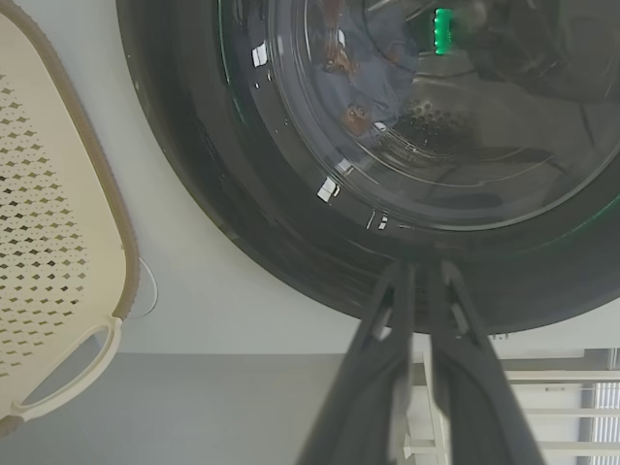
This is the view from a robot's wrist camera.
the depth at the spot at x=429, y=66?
38 cm
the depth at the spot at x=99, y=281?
51 cm
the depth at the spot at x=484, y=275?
39 cm
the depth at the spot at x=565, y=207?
36 cm
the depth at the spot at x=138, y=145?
47 cm
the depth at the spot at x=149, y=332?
59 cm
